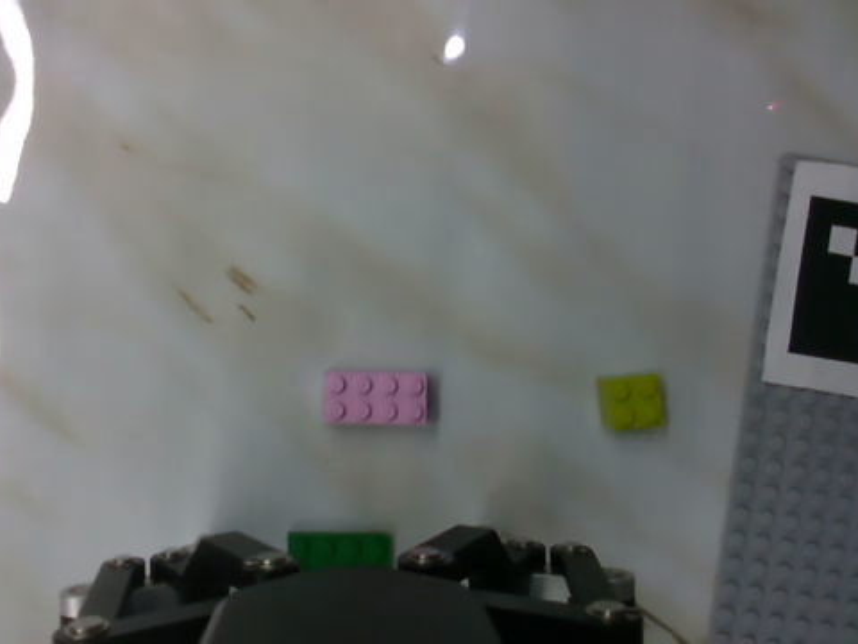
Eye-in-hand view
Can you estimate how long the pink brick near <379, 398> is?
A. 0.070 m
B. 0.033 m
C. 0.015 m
B
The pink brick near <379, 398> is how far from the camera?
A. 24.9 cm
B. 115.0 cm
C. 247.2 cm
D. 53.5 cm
A
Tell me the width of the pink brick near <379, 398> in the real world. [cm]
1.6 cm
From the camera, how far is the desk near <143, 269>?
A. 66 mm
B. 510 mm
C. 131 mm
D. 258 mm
D
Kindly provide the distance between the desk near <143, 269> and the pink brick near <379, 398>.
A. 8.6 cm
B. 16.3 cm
A
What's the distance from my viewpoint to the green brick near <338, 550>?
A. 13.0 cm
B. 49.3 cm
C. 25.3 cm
C
